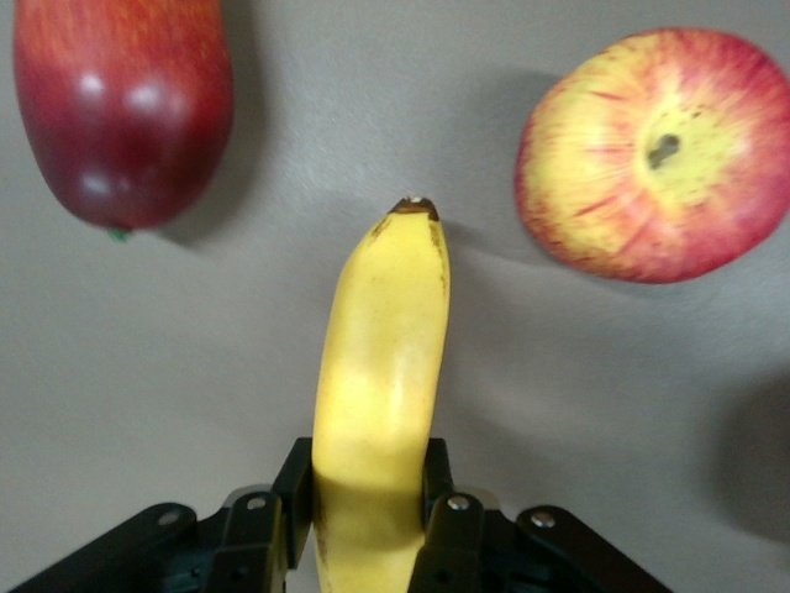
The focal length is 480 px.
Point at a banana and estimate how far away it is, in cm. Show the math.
Location: (390, 308)
Opposite edges: (317, 389), (433, 401)
Size in pixels = sqrt((433 - 317)^2 + (401 - 389)^2) = 117 px
Actual size ≈ 3.5 cm
Depth = focal length * actual size / size in pixels = 480 * 3.5 / 117 = 14.4 cm
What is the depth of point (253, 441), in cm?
21.0
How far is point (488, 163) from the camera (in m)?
0.186
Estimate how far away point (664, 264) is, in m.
0.132
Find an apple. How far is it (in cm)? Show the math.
Location: (654, 159)
Opposite edges: (652, 30), (652, 282)
Size in pixels = 282 - 30 = 252 px
Actual size ≈ 6.7 cm
Depth = focal length * actual size / size in pixels = 480 * 6.7 / 252 = 12.8 cm
